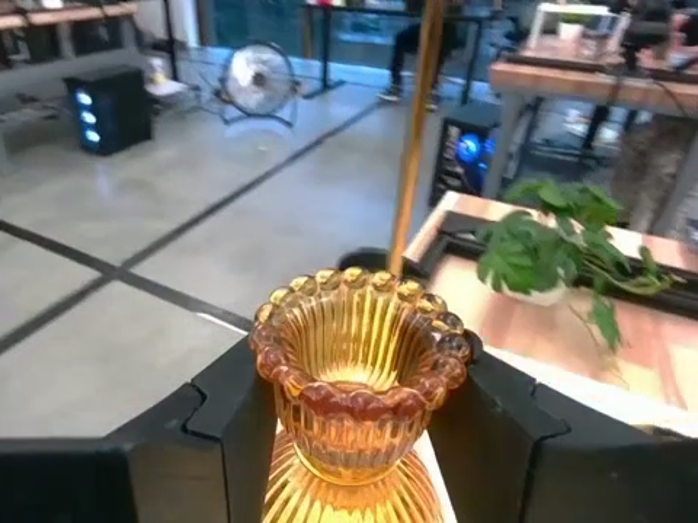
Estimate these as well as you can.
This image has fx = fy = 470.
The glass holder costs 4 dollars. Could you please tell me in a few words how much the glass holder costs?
4 dollars

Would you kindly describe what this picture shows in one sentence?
A black gripper holds a ribbed amber glass holder with a beaded rim in a workspace with a concrete floor, wooden-topped tables, computers, a floor fan and a leafy green plant.

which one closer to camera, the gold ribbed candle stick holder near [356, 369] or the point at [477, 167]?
the gold ribbed candle stick holder near [356, 369]

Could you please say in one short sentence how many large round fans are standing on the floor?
There is one large round fan on the floor.

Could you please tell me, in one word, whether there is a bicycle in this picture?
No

